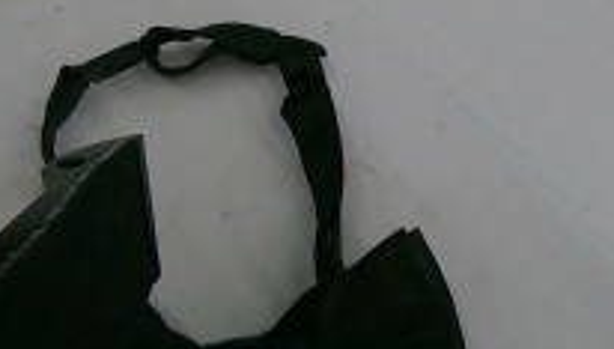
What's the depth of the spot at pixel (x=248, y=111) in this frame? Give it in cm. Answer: 20 cm.
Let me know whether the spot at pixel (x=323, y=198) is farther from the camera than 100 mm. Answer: Yes.
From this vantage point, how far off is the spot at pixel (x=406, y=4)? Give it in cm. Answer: 22 cm.
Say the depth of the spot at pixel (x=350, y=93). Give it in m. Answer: 0.20 m.
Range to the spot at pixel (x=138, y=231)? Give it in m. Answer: 0.09 m.
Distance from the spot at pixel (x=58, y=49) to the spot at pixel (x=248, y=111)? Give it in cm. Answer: 6 cm.
